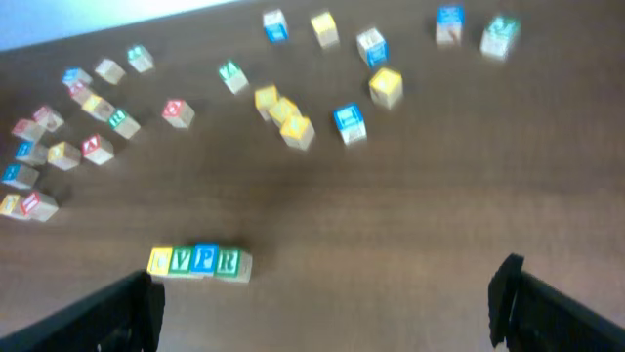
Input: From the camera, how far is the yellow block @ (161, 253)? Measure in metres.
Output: 0.376
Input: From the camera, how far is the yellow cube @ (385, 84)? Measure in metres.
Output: 0.395
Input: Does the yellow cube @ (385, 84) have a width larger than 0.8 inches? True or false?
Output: true
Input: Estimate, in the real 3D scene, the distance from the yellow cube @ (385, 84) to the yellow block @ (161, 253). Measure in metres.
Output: 0.341
